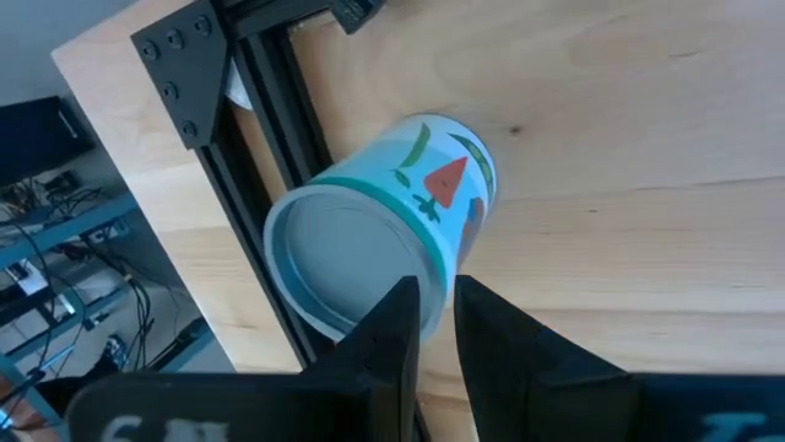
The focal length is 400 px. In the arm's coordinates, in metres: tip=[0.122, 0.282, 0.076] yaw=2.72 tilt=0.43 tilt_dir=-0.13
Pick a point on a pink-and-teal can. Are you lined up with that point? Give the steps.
Pink-and-teal can: pixel (380, 222)
Spot straight below the gripper: (456, 255)
Gap right in the picture ≈ -0.021 m
Gap up in the picture ≈ 0.013 m
Picture right, in the arm's axes = (cos(yaw), sin(yaw)) = (cos(2.72), sin(2.72)) = (-0.912, 0.409)
Picture up, in the arm's axes = (-sin(yaw), cos(yaw)) = (-0.409, -0.912)
Move = gap right × picture right + gap up × picture up = -0.021 × (-0.912, 0.409) + 0.013 × (-0.409, -0.912) = (0.014, -0.020) m
Goal = tip + move = (0.122, 0.282) + (0.014, -0.020) = (0.136, 0.262) m
Distance to move = √(0.014² + (-0.020)²) = 0.024 m
Lined up (within 0.02 m)? 0.024 ≥ 0.02, so no
